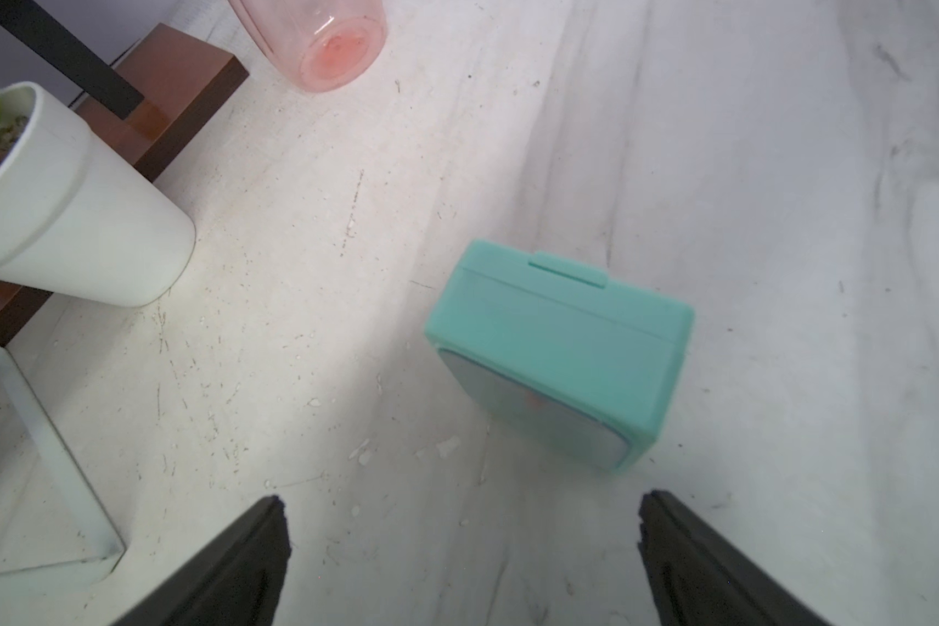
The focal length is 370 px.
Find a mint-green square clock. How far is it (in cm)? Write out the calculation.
Position in the image: (557, 344)
Edge pixels: (436, 303), (671, 396)
Apparent size = sqrt((671 - 436)^2 + (396 - 303)^2) = 253 px
Real size ≈ 5.8 cm
Depth = focal length * real size / apparent size = 370 * 5.8 / 253 = 8.5 cm
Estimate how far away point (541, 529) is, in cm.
12.7
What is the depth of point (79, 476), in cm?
19.4
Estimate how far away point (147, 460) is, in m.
0.19
